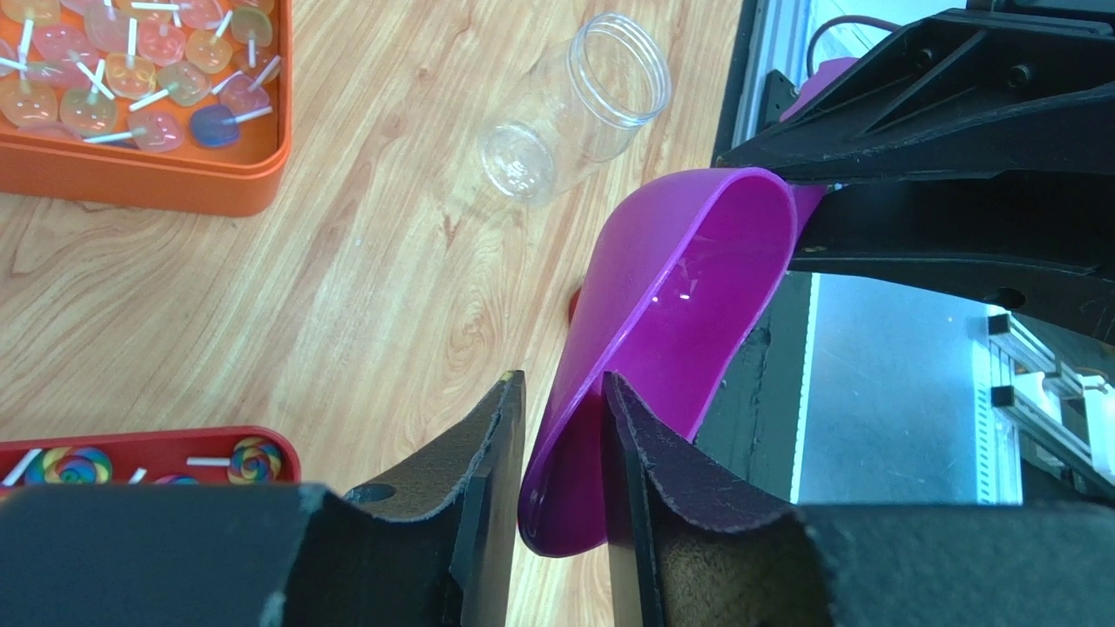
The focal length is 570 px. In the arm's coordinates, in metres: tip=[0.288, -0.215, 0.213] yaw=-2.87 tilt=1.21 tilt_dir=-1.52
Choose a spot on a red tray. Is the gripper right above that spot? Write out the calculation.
Red tray: at (149, 455)
Going straight down, the gripper lands at: (379, 436)
Offset right in the image: about -0.105 m
Offset up in the image: about -0.014 m
Image right, in the arm's axes = (cos(yaw), sin(yaw)) = (cos(-2.87), sin(-2.87)) = (-0.963, -0.268)
Image up, in the arm's axes = (-sin(yaw), cos(yaw)) = (0.268, -0.963)
Move = offset right * image right + offset up * image up = -0.105 * (-0.963, -0.268) + (-0.014) * (0.268, -0.963) = (0.097, 0.042) m
Goal = tip + move = (0.288, -0.215) + (0.097, 0.042) = (0.385, -0.173) m
Distance to move = sqrt(0.097^2 + 0.042^2) = 0.106 m
Lined up (within 0.02 m)? 0.106 >= 0.02, so no
